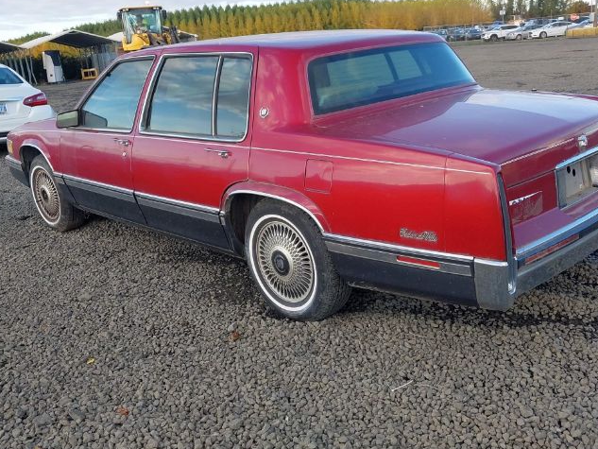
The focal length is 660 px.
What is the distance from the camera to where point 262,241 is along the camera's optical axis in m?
4.00

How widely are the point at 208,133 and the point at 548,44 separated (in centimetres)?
3869

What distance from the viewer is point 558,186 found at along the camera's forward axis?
3311 mm

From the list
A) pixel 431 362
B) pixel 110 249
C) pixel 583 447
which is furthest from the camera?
pixel 110 249

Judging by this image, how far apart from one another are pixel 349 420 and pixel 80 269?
2.93 meters

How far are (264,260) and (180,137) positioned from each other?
3.41ft

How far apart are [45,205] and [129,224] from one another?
1.51 meters

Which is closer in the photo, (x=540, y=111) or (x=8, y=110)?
(x=540, y=111)

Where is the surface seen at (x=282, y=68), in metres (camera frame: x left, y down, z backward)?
(0.09, -0.91, -3.81)

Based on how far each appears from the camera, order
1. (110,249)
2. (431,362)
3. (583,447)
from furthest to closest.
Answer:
(110,249) → (431,362) → (583,447)

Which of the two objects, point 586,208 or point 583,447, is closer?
point 583,447

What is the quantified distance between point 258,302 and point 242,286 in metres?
0.30

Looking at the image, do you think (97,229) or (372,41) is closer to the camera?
(372,41)

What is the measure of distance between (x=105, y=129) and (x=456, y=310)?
2.98 metres

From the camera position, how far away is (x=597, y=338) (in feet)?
11.2

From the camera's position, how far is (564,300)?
3867 mm

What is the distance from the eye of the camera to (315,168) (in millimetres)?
3477

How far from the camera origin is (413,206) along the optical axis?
310 centimetres

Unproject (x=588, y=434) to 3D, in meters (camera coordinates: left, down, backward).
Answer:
(-1.17, 0.85, -2.70)

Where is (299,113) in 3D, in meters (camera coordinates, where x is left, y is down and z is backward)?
(0.00, -0.63, -3.70)

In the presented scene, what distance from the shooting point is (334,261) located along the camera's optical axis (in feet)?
11.6

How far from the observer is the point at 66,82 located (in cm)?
4077

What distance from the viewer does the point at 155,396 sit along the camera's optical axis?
3255 mm
